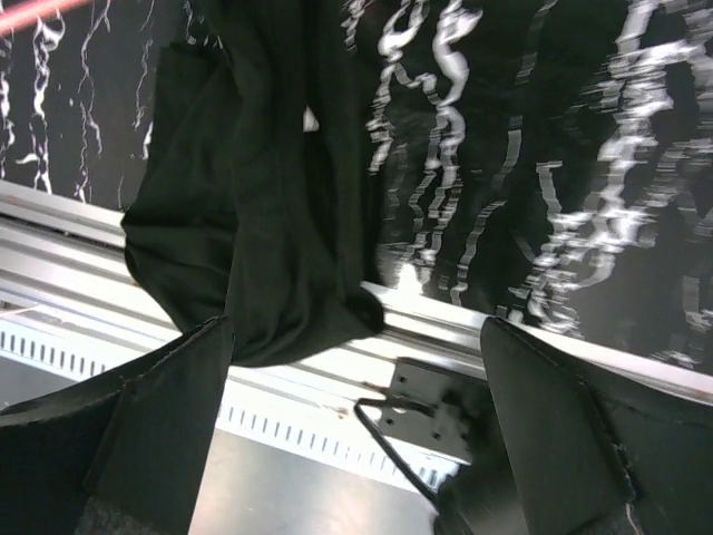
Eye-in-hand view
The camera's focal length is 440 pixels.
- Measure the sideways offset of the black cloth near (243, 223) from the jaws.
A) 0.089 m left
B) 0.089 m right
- A)
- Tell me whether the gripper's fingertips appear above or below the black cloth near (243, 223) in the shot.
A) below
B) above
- A)
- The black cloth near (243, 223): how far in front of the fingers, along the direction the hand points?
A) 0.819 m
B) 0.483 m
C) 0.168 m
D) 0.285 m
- C)
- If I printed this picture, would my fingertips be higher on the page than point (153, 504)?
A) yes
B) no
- A)
